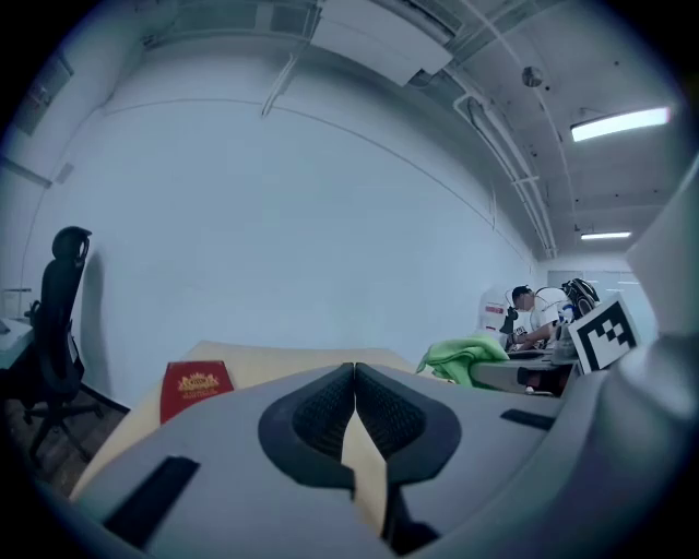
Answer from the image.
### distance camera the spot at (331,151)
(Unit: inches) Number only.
35.9

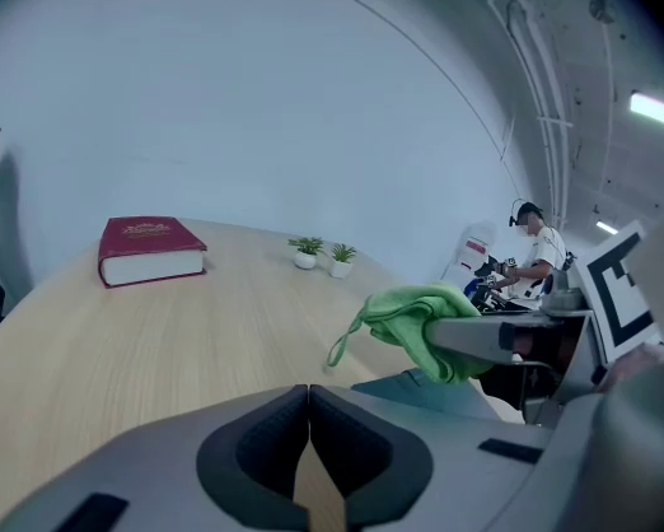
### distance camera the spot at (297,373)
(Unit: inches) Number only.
7.5

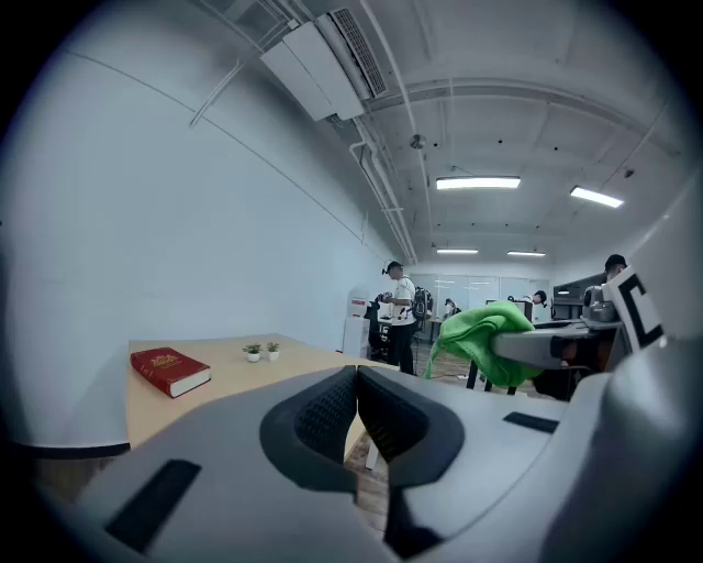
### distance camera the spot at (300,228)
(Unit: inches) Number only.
63.3

